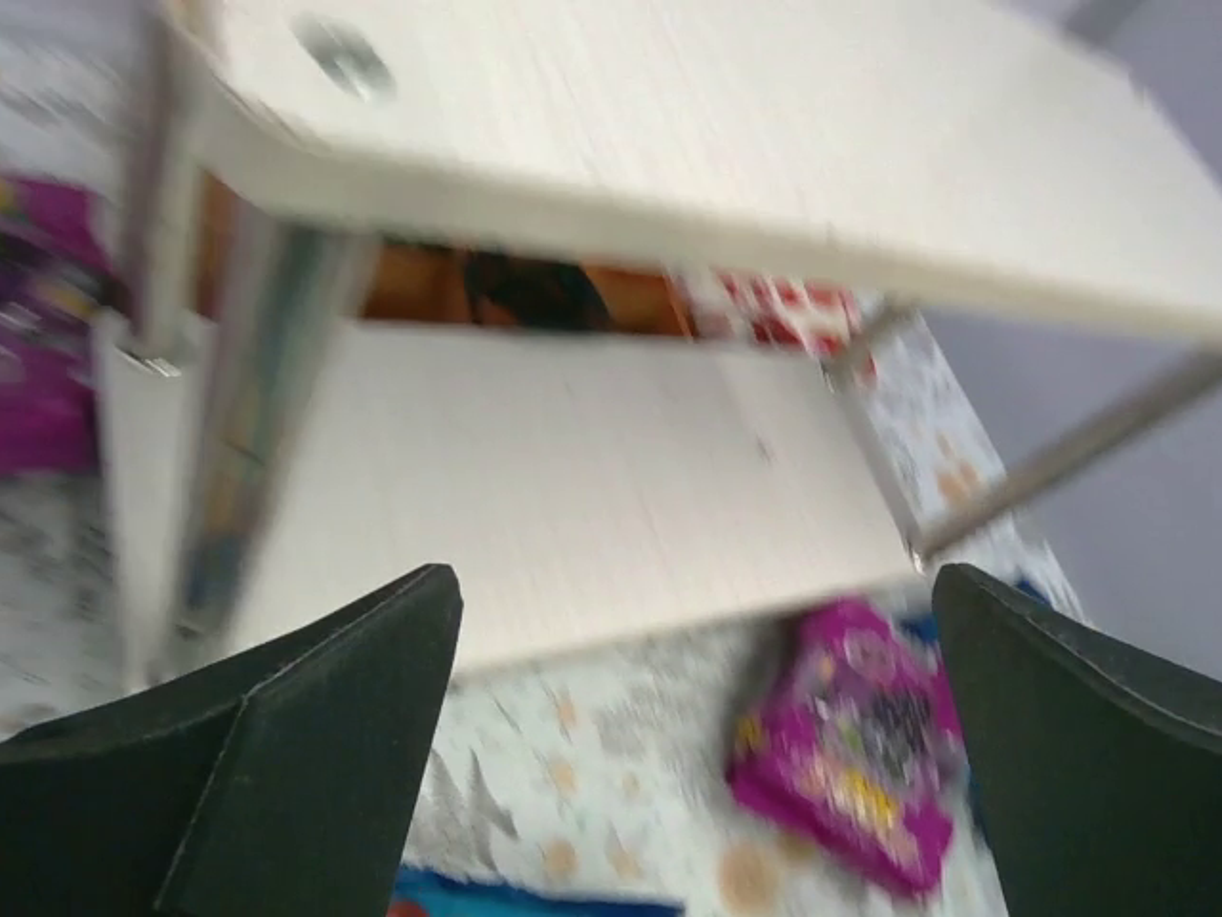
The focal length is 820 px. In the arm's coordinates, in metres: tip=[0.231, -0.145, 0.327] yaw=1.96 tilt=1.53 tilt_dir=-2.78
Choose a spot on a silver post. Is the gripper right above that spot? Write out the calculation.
Silver post: pixel (1205, 371)
Going straight down, the gripper lands at: (369, 846)
Error right in the image ≈ 0.325 m
Error up in the image ≈ 0.232 m
Image right, in the arm's axes = (cos(yaw), sin(yaw)) = (cos(1.96), sin(1.96)) = (-0.379, 0.925)
Image up, in the arm's axes = (-sin(yaw), cos(yaw)) = (-0.925, -0.379)
Move = error right × image right + error up × image up = 0.325 × (-0.379, 0.925) + 0.232 × (-0.925, -0.379) = (-0.338, 0.213) m
Goal = tip + move = (0.231, -0.145) + (-0.338, 0.213) = (-0.107, 0.068) m
Distance to move = √((-0.338)² + 0.213²) = 0.400 m
Lined up (within 0.02 m)? 0.400 ≥ 0.02, so no
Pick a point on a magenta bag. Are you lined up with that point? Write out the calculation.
Magenta bag: pixel (846, 768)
Going straight down, the gripper lands at: (369, 846)
Error right in the image ≈ 0.250 m
Error up in the image ≈ 0.072 m
Image right, in the arm's axes = (cos(yaw), sin(yaw)) = (cos(1.96), sin(1.96)) = (-0.379, 0.925)
Image up, in the arm's axes = (-sin(yaw), cos(yaw)) = (-0.925, -0.379)
Move = error right × image right + error up × image up = 0.250 × (-0.379, 0.925) + 0.072 × (-0.925, -0.379) = (-0.161, 0.204) m
Goal = tip + move = (0.231, -0.145) + (-0.161, 0.204) = (0.070, 0.059) m
Distance to move = √((-0.161)² + 0.204²) = 0.260 m
Lined up (within 0.02 m)? 0.260 ≥ 0.02, so no
